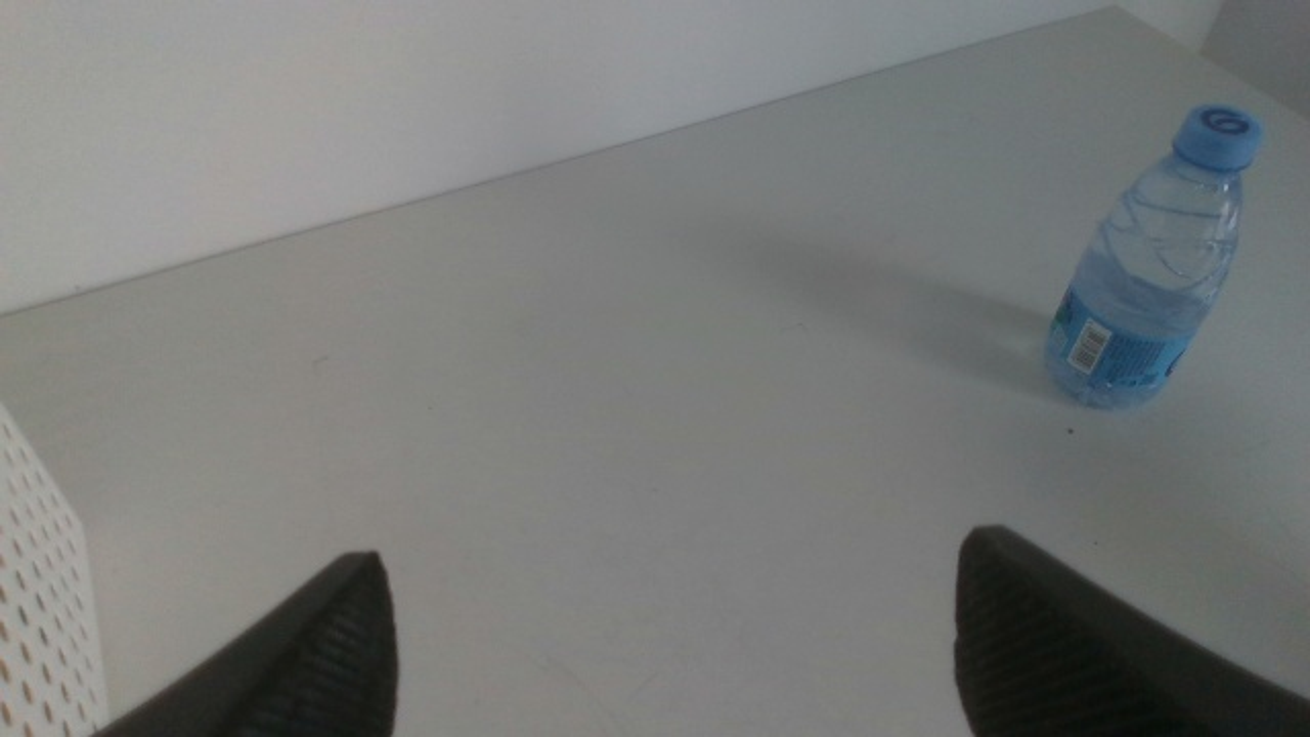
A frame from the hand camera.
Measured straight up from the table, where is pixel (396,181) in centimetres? 1.9 centimeters
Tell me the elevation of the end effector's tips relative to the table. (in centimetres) 28.3 centimeters
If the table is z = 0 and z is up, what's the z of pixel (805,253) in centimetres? 0.0 centimeters
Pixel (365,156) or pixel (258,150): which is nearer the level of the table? pixel (365,156)
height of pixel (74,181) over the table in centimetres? 7.6 centimeters
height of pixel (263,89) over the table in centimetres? 10.5 centimeters
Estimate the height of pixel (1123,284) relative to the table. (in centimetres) 8.4 centimeters
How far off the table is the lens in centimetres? 39.3 centimeters
